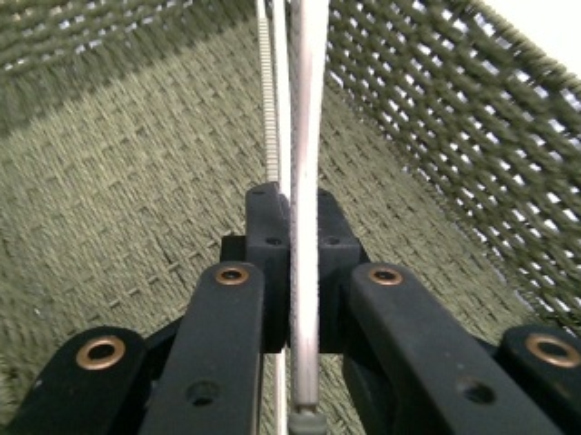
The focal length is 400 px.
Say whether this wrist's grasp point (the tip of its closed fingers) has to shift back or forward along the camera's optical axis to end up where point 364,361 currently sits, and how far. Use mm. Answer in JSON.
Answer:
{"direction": "back", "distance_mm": 30}

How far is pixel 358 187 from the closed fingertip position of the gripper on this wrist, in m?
0.172

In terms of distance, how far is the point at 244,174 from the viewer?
267mm

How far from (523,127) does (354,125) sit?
0.117 meters

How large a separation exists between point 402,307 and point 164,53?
29.4cm

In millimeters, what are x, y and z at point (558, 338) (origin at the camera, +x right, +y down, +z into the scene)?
(42, 19, 66)

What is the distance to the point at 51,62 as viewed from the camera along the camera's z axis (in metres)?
0.279

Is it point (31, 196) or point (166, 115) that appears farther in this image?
point (166, 115)

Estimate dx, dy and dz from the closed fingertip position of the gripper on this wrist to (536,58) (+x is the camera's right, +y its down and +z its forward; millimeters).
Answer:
(109, -64, 69)

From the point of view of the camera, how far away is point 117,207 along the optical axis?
249 millimetres

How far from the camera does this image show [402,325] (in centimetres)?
6.5

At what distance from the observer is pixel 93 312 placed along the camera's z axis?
8.79 inches

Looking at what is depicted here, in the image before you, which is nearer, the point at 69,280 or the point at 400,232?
the point at 69,280

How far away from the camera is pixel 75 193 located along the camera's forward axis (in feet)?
0.819

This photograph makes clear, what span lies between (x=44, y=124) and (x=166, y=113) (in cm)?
8.6

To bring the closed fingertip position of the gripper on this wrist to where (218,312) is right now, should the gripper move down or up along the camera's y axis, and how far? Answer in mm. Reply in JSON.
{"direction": "down", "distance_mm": 21}

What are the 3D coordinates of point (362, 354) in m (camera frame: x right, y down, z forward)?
(0.014, 0.027, 0.079)

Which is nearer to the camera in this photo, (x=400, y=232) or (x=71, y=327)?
(x=71, y=327)

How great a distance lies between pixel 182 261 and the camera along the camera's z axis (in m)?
0.240

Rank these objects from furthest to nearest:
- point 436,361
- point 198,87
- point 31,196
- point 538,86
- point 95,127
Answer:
1. point 198,87
2. point 95,127
3. point 31,196
4. point 538,86
5. point 436,361

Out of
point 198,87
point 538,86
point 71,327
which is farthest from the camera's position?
point 198,87

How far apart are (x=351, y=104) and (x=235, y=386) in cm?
27.4

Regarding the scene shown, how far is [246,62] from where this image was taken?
304 mm

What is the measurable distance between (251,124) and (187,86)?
5.8cm

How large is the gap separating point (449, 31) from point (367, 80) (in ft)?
0.242

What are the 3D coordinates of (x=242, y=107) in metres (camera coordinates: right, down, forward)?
(-0.036, -0.081, 0.288)

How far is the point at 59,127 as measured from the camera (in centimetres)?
26.5
